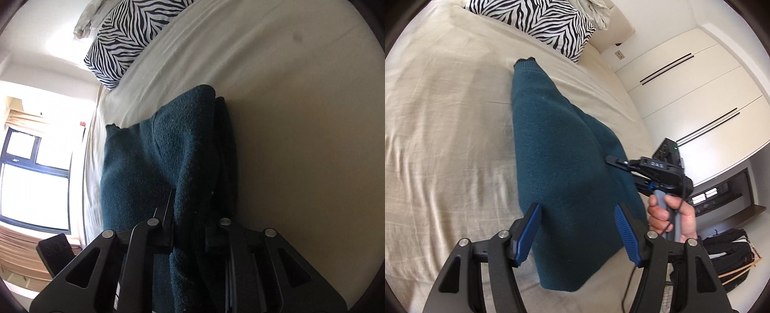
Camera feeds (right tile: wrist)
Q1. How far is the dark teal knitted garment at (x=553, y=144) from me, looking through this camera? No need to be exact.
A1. Approx. 145 millimeters.

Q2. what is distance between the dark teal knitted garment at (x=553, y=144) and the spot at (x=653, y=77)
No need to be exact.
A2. Approx. 2067 millimeters.

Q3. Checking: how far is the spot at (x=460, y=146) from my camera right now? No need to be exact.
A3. Approx. 121 millimeters.

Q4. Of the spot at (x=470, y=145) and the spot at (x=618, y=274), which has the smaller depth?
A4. The spot at (x=470, y=145).

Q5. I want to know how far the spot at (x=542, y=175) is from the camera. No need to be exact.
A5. Approx. 133 millimeters.

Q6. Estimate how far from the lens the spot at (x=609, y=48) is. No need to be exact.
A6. Approx. 1474 millimeters.

